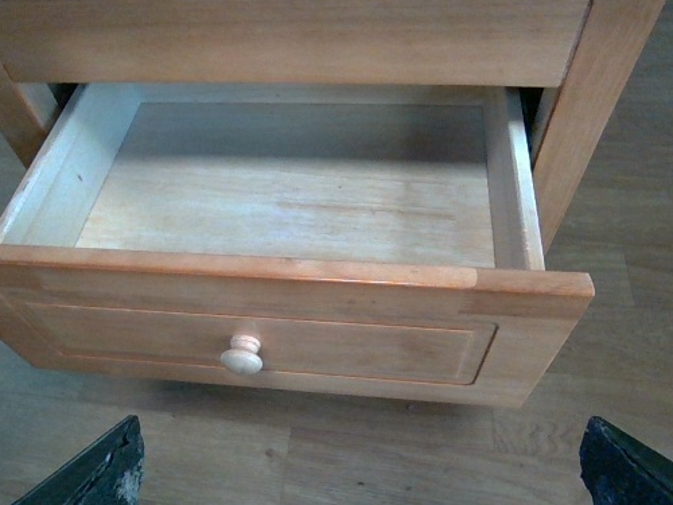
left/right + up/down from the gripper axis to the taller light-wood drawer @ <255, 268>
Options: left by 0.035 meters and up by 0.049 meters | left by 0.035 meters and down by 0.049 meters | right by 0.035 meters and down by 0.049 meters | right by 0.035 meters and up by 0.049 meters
left by 0.035 meters and down by 0.049 meters
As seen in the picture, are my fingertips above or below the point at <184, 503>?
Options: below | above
above
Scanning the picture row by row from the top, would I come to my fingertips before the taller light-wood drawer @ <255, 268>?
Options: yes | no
no
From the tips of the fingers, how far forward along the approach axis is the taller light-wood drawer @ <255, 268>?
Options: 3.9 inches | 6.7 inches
6.7 inches
